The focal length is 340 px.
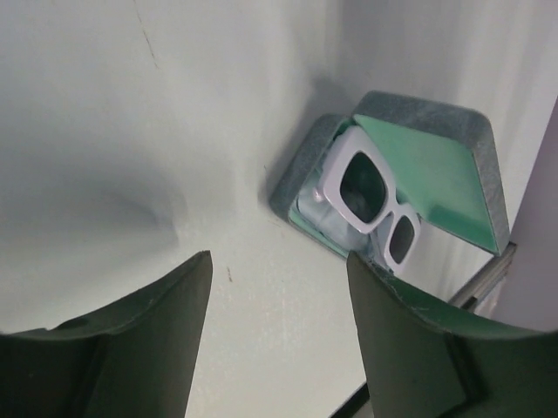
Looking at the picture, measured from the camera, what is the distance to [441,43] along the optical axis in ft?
0.796

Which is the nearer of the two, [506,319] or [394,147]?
[394,147]

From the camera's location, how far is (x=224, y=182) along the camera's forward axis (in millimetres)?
157

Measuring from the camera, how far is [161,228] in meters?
0.143

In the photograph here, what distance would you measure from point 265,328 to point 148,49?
167 mm

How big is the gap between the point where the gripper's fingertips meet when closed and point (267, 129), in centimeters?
6.0

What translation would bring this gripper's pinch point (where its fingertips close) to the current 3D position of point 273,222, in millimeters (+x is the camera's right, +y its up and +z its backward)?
(-2, 13, -37)

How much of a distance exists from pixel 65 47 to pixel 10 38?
0.043 ft

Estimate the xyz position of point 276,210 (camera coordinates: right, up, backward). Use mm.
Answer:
(-2, 1, -180)

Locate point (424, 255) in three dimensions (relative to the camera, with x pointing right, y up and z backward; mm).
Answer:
(155, -46, -366)

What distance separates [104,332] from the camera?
64mm

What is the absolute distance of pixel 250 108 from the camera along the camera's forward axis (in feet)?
0.501

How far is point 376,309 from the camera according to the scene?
104 mm

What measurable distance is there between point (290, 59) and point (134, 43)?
2.84 inches

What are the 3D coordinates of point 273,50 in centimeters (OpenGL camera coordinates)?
(-0.3, 7.3, -15.1)

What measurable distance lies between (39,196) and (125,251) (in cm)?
3.7

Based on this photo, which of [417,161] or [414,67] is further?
[414,67]

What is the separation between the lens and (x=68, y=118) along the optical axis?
0.354 ft

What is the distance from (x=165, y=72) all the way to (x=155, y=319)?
8.8 centimetres

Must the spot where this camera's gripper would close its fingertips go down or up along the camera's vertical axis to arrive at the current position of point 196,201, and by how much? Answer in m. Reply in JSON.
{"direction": "up", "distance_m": 0.023}

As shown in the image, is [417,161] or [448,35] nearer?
[417,161]

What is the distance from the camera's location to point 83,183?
11.7 cm

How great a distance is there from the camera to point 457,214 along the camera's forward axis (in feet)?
0.737

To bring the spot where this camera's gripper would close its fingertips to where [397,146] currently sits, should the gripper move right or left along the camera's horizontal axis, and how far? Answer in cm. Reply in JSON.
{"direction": "right", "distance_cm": 6.2}

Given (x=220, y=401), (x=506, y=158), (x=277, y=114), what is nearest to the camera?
(x=277, y=114)

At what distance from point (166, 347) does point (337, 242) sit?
6.09 inches

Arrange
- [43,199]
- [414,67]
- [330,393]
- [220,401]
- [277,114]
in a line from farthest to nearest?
1. [330,393]
2. [414,67]
3. [220,401]
4. [277,114]
5. [43,199]
